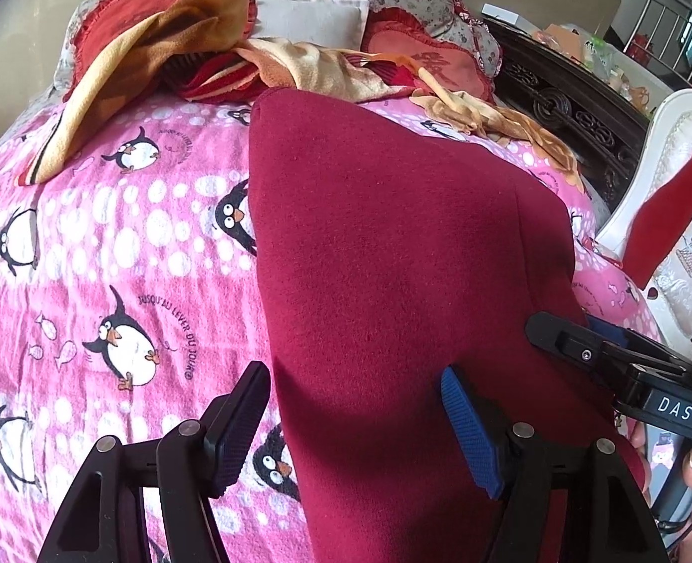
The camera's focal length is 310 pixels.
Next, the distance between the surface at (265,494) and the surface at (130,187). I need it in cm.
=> About 19.1 centimetres
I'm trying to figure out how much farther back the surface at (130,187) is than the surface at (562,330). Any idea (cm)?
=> About 3.1 centimetres
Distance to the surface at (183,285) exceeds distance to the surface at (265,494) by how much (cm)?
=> About 3.7 centimetres
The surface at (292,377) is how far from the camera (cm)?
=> About 11.4 centimetres
